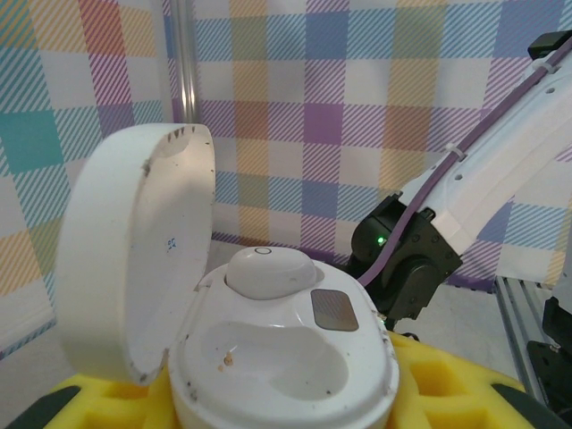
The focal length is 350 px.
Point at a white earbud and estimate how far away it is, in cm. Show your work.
Location: (261, 273)
Edge pixels: (226, 273), (316, 273)
Size in the image = 316 - 226 = 90 px
Physical size ≈ 2.1 cm
Distance = focal length * physical size / size in the image = 350 * 2.1 / 90 = 8.2 cm
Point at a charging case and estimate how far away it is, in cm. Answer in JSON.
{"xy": [289, 349], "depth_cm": 6.3}
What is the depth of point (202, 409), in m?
0.052
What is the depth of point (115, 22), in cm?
65.3
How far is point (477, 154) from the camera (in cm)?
27.8
